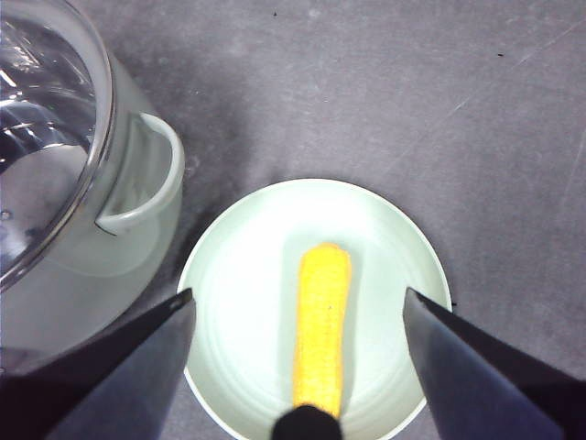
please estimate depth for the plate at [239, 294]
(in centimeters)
about 32.6cm

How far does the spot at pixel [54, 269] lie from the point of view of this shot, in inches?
about 8.6in

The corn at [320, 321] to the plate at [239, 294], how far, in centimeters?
about 7.7cm

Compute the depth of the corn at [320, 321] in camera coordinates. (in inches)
about 11.1in

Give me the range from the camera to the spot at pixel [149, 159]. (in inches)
about 10.2in

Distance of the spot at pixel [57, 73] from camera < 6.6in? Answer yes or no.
no

